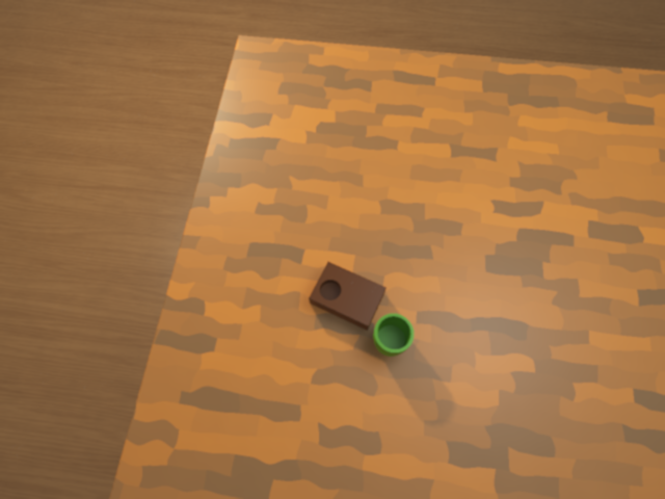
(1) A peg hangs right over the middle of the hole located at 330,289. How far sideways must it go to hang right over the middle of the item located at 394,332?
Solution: approximately 10.1 cm
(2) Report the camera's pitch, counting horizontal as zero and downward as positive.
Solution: approximately 67 degrees
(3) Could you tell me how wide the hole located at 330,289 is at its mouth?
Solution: approximately 2.9 cm
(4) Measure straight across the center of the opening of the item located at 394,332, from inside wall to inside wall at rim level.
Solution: approximately 4.2 cm
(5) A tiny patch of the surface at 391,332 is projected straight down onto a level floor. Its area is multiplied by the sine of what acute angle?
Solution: approximately 89 degrees
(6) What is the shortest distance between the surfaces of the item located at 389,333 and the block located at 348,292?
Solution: approximately 0.9 cm
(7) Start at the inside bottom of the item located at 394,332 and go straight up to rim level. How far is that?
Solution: approximately 3.8 cm
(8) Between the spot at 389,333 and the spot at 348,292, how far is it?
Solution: approximately 7.6 cm
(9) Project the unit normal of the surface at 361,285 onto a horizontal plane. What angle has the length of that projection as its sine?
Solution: approximately 0 degrees
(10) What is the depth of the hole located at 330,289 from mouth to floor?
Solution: approximately 1.4 cm
